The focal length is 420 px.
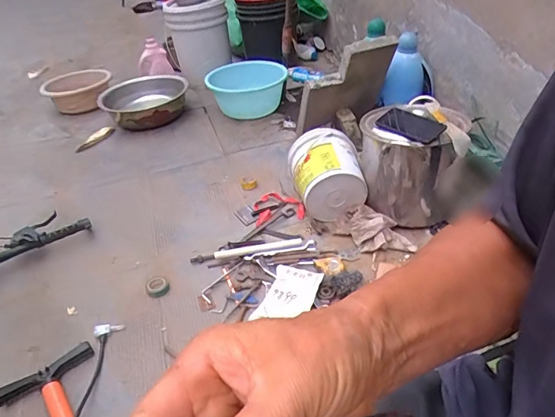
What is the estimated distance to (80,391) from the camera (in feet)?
2.805

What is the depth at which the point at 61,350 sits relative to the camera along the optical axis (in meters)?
0.934

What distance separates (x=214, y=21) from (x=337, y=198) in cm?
102.1

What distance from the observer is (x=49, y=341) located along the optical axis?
3.090ft

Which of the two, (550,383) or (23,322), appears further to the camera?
(23,322)

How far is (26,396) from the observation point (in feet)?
2.714

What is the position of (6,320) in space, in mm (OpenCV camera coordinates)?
(-621, 257, 967)

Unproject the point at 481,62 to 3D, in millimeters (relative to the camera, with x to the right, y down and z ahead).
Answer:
(583, -418, 1206)

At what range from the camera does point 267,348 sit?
0.584ft

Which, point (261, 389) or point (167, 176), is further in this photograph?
point (167, 176)

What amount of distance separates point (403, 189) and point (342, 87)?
441 mm

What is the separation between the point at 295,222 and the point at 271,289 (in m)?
0.283

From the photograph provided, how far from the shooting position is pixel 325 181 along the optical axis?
1105mm

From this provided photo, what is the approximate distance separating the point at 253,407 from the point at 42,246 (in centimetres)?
117.5

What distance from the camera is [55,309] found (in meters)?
1.026

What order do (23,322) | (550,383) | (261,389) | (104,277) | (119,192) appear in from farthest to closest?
(119,192)
(104,277)
(23,322)
(550,383)
(261,389)

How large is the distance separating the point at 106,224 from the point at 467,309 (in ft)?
3.834

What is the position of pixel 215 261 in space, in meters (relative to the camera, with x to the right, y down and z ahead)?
(-0.164, 0.140, 1.119)

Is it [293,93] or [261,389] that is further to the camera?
[293,93]

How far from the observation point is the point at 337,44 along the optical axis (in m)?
1.959

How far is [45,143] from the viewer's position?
1608 millimetres

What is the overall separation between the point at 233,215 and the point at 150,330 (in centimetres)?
44.7

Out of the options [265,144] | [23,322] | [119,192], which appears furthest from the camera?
[265,144]
